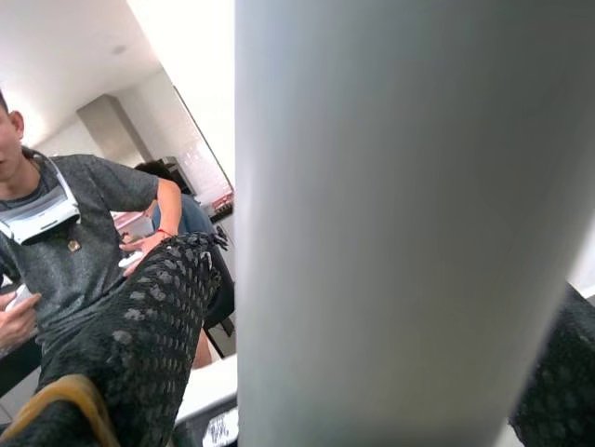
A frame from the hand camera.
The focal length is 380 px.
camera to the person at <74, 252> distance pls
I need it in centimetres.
The depth is 101.1 cm.
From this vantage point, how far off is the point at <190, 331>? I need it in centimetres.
7.2 cm or so.
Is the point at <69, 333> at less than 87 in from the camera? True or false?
True
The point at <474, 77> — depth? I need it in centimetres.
Somewhere near 3.9 cm.
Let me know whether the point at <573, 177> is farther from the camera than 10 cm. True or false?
False
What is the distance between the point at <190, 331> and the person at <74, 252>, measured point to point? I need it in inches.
Estimated: 43.6 in.
